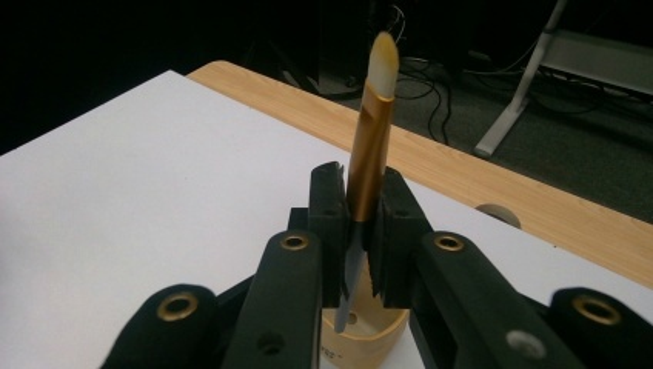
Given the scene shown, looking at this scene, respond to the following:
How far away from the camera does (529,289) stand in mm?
276

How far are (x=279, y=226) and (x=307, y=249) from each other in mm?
267

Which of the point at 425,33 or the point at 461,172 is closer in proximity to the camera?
the point at 461,172

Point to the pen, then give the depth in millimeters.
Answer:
[368, 160], 85 millimeters

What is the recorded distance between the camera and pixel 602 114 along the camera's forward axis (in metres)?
1.532

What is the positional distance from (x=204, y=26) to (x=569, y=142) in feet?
5.045

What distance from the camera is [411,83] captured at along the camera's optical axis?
1.760 meters

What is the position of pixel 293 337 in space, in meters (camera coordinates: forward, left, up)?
(0.050, 0.005, -0.023)

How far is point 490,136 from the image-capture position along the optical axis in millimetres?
1422

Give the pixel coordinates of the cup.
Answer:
(365, 329)

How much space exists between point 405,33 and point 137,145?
166.3cm

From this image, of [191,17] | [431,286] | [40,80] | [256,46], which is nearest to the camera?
[431,286]

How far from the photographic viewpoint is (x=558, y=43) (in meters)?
1.252

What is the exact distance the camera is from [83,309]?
28.7 centimetres

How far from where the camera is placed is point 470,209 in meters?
0.335

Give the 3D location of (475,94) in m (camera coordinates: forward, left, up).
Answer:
(1.674, -0.755, 0.459)

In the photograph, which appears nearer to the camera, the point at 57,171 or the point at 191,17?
the point at 57,171

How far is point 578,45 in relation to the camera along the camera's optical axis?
1.214m

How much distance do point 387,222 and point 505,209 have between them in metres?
0.331
